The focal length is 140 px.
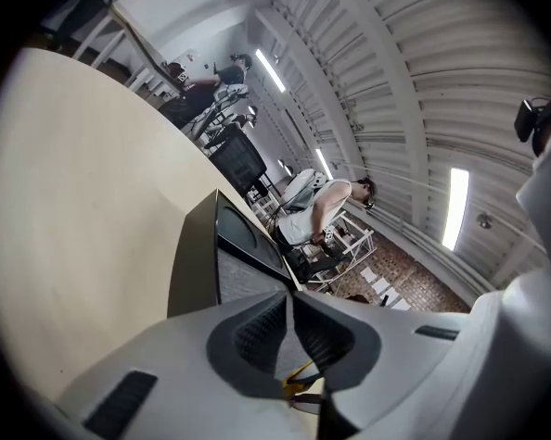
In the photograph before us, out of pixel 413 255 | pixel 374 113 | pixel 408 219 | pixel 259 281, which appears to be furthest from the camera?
pixel 408 219

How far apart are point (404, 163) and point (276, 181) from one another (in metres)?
3.88

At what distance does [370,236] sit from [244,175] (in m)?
2.55

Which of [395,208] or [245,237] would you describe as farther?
[395,208]

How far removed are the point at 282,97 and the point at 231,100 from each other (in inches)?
120.72

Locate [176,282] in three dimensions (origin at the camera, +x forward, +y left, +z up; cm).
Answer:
(12.3, 10.3, -6.4)

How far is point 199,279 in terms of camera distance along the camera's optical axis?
107 millimetres

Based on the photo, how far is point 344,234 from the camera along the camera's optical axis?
2848 mm

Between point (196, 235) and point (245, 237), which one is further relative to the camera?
point (245, 237)

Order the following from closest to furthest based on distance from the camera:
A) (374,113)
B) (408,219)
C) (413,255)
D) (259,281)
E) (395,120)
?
(259,281), (395,120), (374,113), (413,255), (408,219)

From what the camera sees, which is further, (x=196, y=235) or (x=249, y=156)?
(x=249, y=156)

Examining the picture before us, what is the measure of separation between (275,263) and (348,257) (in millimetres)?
2620

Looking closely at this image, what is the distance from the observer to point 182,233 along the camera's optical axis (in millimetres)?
186

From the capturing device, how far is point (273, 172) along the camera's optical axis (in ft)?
15.64

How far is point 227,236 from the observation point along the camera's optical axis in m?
0.16

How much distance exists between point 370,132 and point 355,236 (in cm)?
207.5

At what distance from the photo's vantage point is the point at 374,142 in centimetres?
199.0

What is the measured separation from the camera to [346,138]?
237.2 cm

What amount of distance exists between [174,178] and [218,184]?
0.729ft

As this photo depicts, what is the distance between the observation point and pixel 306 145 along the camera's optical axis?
4153 mm

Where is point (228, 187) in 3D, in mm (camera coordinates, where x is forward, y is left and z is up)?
(566, 197, 136)

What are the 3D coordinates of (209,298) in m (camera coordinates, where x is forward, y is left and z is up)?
(0.105, 0.058, -0.067)

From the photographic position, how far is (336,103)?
2.02 metres
